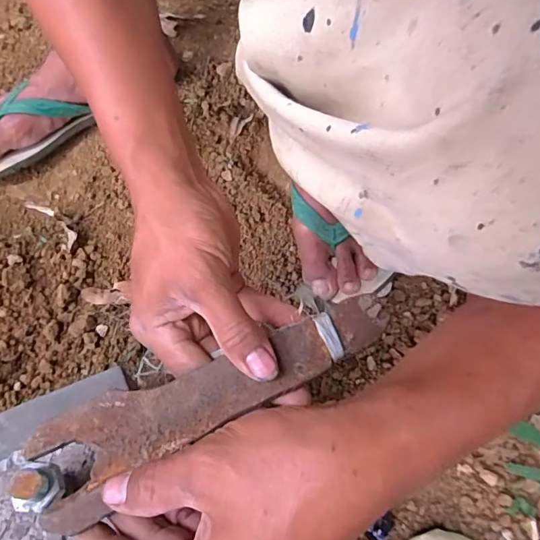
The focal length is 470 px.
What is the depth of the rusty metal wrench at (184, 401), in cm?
25.8
